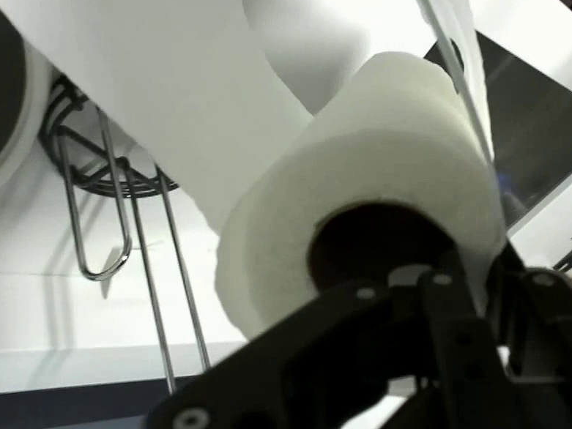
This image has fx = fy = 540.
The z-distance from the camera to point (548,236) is 109.7cm.
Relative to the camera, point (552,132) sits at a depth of 82.8cm.
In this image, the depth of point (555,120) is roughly 80.4cm.
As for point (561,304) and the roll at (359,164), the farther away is the roll at (359,164).
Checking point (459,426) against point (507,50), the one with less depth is point (459,426).
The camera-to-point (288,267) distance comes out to 15.5cm.
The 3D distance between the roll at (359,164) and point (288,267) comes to 3.8cm.
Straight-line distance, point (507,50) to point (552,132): 25.0cm.
